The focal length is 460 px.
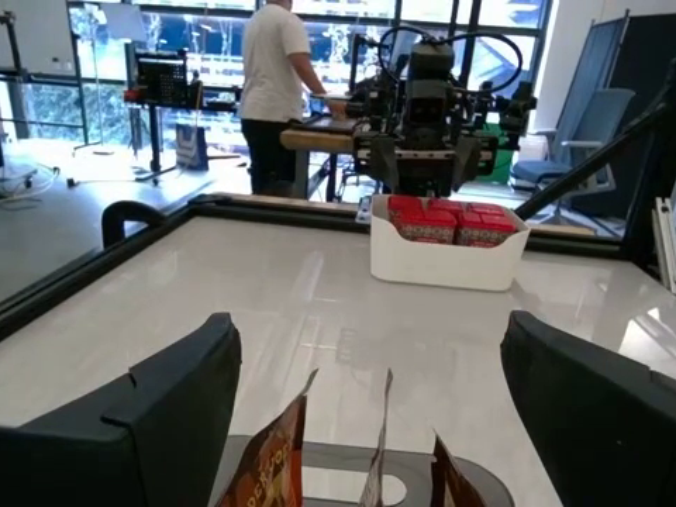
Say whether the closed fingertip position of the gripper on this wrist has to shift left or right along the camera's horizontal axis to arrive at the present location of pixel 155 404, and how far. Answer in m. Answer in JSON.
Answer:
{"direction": "left", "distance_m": 0.034}

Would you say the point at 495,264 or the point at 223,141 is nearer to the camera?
the point at 495,264

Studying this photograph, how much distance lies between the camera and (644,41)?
8.056ft

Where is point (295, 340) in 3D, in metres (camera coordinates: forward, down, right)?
(0.368, 0.070, -0.035)

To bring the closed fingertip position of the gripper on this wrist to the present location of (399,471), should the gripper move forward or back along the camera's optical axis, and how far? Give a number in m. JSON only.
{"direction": "forward", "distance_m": 0.152}

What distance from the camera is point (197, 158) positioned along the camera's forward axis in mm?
3412

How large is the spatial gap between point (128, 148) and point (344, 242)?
3.695 meters

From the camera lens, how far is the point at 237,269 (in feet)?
1.547

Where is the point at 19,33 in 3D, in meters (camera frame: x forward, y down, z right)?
(3.366, -1.664, -2.409)

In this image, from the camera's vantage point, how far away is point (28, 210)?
8.681 ft

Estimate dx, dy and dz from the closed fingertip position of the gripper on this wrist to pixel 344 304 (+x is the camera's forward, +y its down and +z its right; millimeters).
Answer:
(316, 28, -2)

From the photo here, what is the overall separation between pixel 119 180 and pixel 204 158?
631 mm

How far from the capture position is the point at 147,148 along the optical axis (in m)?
3.579

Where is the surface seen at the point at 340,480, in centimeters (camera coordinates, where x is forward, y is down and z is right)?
(25.2, 12.7, 0.1)

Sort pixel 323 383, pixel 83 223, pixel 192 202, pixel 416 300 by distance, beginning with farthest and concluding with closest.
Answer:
pixel 83 223
pixel 192 202
pixel 416 300
pixel 323 383

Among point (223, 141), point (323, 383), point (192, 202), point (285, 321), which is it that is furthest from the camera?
point (223, 141)

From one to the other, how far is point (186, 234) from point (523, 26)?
131.30 inches

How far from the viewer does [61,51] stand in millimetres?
3403

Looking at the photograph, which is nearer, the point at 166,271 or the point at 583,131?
the point at 166,271

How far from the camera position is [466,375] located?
0.344m

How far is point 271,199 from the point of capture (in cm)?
68.3

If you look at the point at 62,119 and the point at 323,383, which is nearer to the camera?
the point at 323,383

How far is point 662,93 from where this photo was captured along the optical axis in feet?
2.087

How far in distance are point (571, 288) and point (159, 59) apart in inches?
124.00

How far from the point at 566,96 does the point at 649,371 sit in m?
3.282

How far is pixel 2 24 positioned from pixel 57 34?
34.5cm

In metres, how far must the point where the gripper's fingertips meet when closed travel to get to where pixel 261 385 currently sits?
0.229
